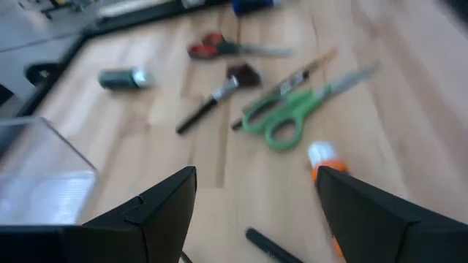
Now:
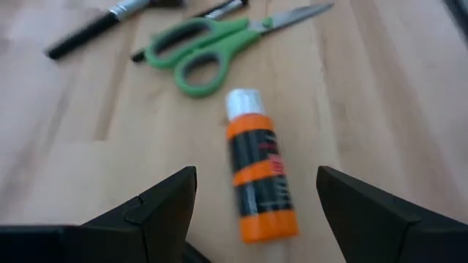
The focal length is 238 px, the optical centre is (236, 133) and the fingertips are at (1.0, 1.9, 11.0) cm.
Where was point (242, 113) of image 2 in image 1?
[322, 160]
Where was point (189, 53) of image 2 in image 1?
[272, 119]
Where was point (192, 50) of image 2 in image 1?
[274, 117]
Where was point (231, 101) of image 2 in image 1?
[312, 151]
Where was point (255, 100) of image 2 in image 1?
[330, 149]
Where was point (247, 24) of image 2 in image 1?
[311, 92]
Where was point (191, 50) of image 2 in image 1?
[273, 117]
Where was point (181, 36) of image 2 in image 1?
[264, 107]
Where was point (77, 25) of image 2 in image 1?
[191, 109]
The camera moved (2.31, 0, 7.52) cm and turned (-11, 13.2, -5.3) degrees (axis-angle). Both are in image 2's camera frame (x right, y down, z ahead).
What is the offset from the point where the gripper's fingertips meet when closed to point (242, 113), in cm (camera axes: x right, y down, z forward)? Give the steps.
Match in image 1: (322, 160)
Lens distortion: small
Without the rotation = (322, 160) rotated by (11, -13.2, 5.3) degrees = (263, 119)
Parallax in x = 263 − 242 = 21 px
Pixels from centre = 263 − 236 = 27 px
Depth = (focal length × move right − pixels from centre × move ahead) / parallax = (238 × 2.31 − 27 × 7.52) / 21 = (549.78 − 203.04) / 21 = 346.74 / 21 = 16.5 cm
Right of the camera = (x − centre x) × depth / focal length = (242 − 236) × 16.5 / 238 = 0.4 cm
Down from the camera = (y − centre y) × depth / focal length = (113 − 133) × 16.5 / 238 = -1.4 cm
Offset = (right, down, depth) − fingertips = (0.4, -1.4, 16.5) − (1.0, 1.9, 11.0) = (-0.6, -3.3, 5.5) cm
Would the fingertips close on that exact spot? no
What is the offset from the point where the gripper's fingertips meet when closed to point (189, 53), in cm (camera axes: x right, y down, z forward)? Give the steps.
Match in image 1: (272, 119)
Lens distortion: small
Without the rotation = (272, 119) rotated by (11, -13.2, 5.3) degrees = (220, 73)
Parallax in x = 220 − 189 = 31 px
Pixels from centre = 220 − 236 = -16 px
Depth = (focal length × move right − pixels from centre × move ahead) / parallax = (238 × 2.31 − (-16) × 7.52) / 31 = (549.78 − (-120.32)) / 31 = 670.1 / 31 = 21.6 cm
Right of the camera = (x − centre x) × depth / focal length = (189 − 236) × 21.6 / 238 = -4.3 cm
Down from the camera = (y − centre y) × depth / focal length = (53 − 133) × 21.6 / 238 = -7.3 cm
Offset = (right, down, depth) − fingertips = (-4.3, -7.3, 21.6) − (1.0, 1.9, 11.0) = (-5.3, -9.2, 10.6) cm
Would the fingertips close on that exact spot? no
